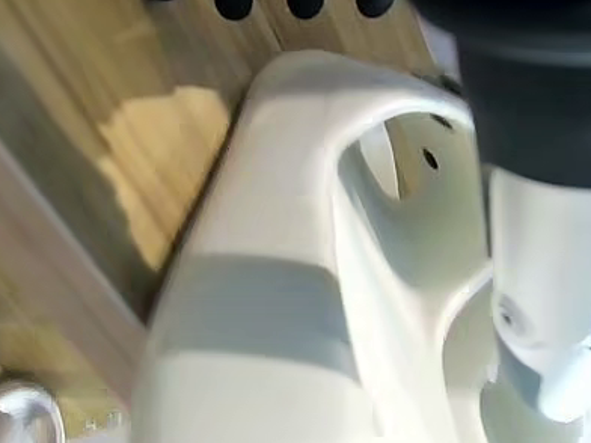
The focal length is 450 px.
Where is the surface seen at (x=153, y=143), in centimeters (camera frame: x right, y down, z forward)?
(-3.7, -2.0, 11.4)

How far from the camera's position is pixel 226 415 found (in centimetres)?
8.3

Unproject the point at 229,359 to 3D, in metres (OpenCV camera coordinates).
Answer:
(-0.012, 0.025, 0.086)

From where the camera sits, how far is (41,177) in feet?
0.286

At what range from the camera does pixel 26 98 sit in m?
0.086

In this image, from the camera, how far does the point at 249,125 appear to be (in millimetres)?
122

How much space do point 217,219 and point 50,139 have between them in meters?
0.038

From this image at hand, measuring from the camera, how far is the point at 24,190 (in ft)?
0.280

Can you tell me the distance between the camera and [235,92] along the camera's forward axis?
0.530 feet

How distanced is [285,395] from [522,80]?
0.065 m

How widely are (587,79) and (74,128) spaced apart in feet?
0.304

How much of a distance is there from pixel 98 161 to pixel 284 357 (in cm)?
5.8

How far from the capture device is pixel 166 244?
0.115m

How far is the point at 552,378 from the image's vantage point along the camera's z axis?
0.097m

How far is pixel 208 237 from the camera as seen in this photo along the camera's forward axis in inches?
3.78

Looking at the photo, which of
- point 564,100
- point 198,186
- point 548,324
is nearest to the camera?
point 564,100

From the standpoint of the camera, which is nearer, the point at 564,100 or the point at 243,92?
the point at 564,100

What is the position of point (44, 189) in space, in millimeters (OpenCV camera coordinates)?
(-50, -7, 88)

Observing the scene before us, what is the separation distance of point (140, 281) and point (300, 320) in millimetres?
39

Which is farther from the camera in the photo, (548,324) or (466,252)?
(466,252)

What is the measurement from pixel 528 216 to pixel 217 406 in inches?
2.41

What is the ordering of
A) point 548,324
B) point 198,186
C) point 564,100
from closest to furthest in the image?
point 564,100 → point 548,324 → point 198,186

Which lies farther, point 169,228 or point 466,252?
point 466,252
